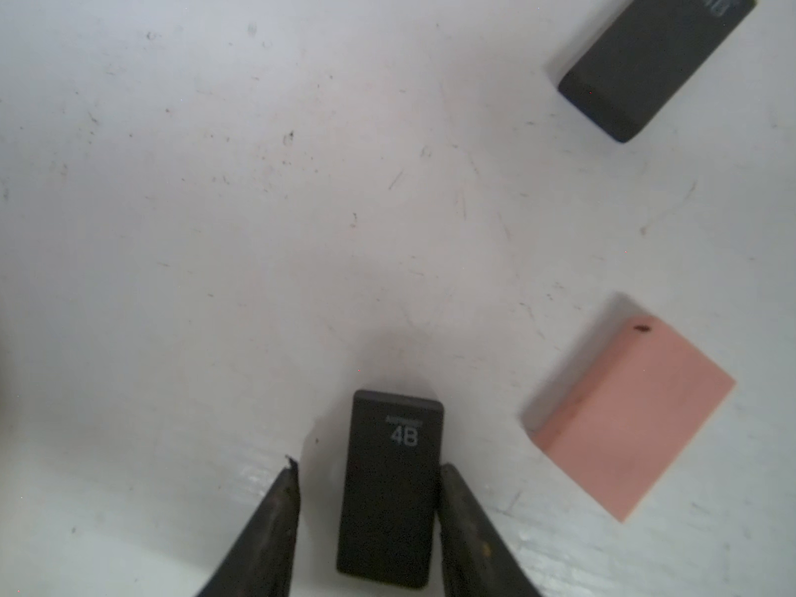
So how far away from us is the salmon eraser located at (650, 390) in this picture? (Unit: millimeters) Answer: 84 mm.
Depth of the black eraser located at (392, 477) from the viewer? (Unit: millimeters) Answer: 91 mm.
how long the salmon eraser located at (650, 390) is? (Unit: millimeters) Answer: 43 mm.
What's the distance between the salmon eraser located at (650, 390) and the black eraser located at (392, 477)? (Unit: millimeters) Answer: 69 mm.
